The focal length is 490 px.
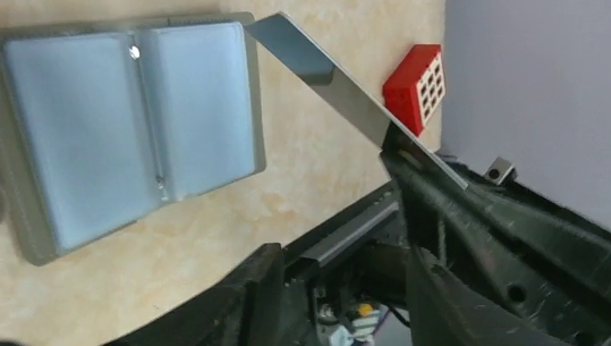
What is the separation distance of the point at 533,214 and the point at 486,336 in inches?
5.36

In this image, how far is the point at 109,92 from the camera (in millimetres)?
246

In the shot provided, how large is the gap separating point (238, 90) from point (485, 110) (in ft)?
1.621

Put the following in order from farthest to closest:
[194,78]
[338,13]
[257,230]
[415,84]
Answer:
[415,84], [338,13], [257,230], [194,78]

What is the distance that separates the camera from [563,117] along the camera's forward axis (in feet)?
2.101

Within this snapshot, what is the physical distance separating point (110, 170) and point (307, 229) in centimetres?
21.4

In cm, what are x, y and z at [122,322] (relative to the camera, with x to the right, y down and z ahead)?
(-10.4, 8.6, 28.3)

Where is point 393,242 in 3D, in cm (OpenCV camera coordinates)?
(10.2, 8.0, 55.5)

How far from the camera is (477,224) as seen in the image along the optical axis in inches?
7.65

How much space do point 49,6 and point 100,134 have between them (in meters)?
0.060

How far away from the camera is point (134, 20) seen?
267mm

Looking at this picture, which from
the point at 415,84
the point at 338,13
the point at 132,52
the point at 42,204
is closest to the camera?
the point at 42,204

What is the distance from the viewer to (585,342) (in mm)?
191

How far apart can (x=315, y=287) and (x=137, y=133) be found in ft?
0.768

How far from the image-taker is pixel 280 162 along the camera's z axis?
387 millimetres

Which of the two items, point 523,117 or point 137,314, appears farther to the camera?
point 523,117

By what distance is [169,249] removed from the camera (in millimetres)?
305

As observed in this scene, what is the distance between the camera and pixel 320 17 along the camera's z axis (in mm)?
408

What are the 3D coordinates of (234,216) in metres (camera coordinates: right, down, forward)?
(-0.050, 0.031, 0.351)

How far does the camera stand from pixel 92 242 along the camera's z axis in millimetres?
262

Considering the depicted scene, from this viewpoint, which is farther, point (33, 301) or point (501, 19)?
point (501, 19)

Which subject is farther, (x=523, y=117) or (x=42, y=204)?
(x=523, y=117)

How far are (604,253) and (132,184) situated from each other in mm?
228
